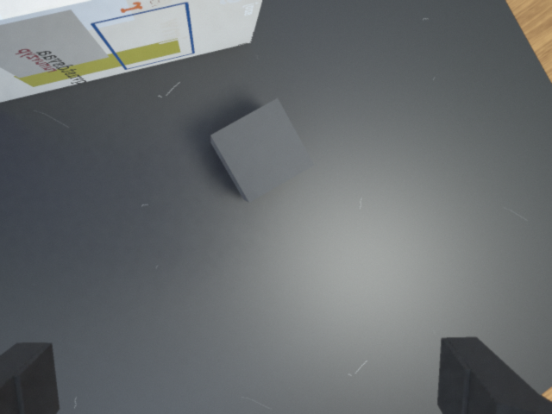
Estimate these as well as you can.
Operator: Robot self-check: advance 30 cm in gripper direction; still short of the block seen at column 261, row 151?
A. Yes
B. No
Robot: B. No
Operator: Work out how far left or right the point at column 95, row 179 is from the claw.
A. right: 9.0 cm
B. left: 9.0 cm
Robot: B. left: 9.0 cm
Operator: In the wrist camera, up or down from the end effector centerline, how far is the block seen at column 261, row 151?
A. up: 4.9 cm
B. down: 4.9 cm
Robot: A. up: 4.9 cm
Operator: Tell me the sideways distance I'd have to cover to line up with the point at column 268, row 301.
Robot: Right: 0.3 cm.
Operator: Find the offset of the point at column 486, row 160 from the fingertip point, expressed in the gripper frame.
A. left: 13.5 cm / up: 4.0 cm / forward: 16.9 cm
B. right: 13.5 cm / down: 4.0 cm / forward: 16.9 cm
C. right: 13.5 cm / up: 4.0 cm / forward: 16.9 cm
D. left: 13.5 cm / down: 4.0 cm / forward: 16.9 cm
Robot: C. right: 13.5 cm / up: 4.0 cm / forward: 16.9 cm
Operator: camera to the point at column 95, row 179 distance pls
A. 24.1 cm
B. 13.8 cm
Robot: A. 24.1 cm
